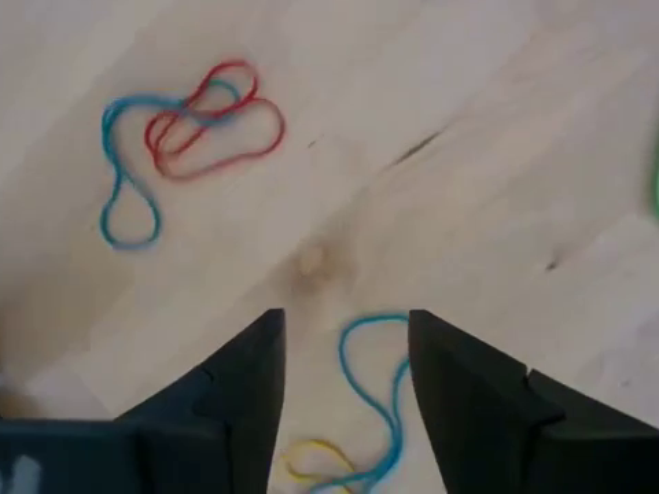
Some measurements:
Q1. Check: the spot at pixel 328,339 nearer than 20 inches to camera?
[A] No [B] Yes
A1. [B]

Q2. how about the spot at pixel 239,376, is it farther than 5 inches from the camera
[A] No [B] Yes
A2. [A]

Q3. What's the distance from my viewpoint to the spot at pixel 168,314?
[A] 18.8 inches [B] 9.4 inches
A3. [B]

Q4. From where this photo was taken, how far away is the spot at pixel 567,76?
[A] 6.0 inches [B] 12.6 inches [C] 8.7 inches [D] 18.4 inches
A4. [C]

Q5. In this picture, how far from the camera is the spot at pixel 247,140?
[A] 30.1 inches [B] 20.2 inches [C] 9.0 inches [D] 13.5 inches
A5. [C]

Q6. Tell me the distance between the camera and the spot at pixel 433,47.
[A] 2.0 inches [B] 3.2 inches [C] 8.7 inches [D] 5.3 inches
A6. [C]

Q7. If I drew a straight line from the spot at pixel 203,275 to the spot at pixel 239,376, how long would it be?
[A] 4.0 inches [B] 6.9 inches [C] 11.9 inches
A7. [B]

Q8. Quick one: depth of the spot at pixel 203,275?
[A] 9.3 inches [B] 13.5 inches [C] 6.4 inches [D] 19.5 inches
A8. [A]

